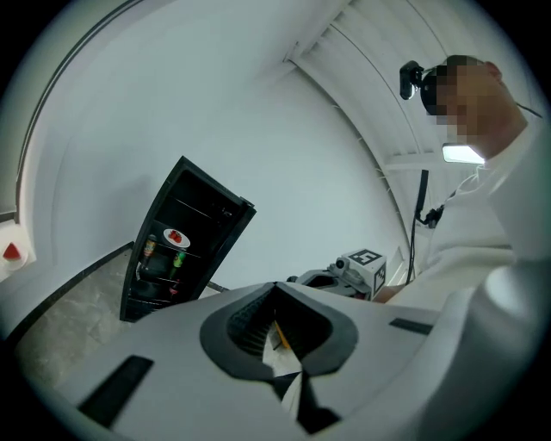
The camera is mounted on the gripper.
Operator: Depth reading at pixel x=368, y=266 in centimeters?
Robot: 21 centimeters
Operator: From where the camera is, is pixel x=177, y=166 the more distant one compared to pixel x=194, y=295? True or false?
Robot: False
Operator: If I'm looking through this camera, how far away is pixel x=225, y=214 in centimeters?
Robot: 66 centimeters
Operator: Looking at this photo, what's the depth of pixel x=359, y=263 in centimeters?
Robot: 22 centimeters
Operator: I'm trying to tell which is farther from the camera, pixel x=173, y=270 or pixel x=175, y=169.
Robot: Pixel x=173, y=270
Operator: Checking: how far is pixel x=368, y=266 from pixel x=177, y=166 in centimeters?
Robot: 62 centimeters
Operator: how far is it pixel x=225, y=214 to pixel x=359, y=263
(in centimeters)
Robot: 62 centimeters
